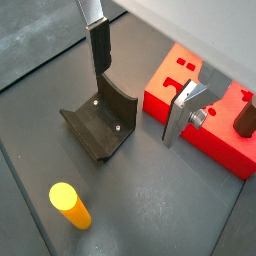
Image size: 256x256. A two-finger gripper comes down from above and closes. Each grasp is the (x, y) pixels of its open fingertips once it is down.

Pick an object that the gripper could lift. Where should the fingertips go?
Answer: [[59, 227], [80, 185]]

